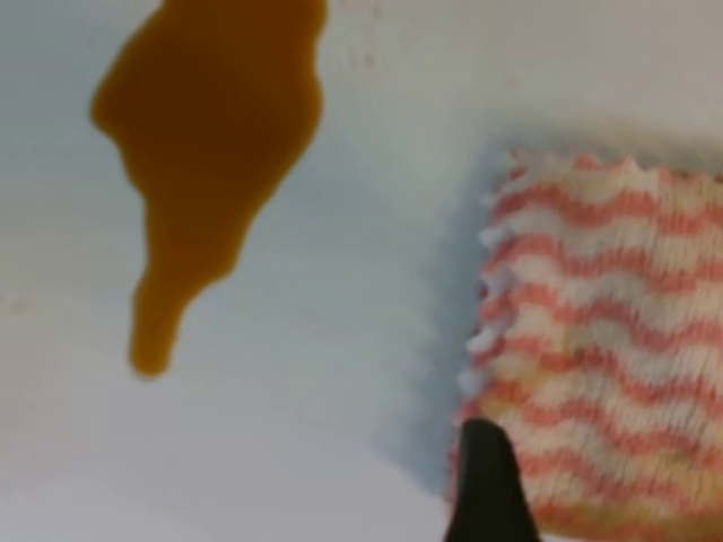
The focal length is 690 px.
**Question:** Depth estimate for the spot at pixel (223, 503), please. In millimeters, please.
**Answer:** Maybe 218 millimeters.

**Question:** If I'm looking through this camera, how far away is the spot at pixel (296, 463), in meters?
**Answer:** Somewhere near 0.215 meters.

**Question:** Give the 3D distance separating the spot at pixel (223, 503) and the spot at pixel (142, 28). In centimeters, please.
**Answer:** I get 15.1 centimeters.

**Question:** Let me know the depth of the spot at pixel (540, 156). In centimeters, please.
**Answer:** Estimated at 19.4 centimeters.

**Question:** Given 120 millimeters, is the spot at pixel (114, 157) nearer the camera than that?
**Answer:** no

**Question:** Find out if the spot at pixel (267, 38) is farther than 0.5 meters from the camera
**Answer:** no

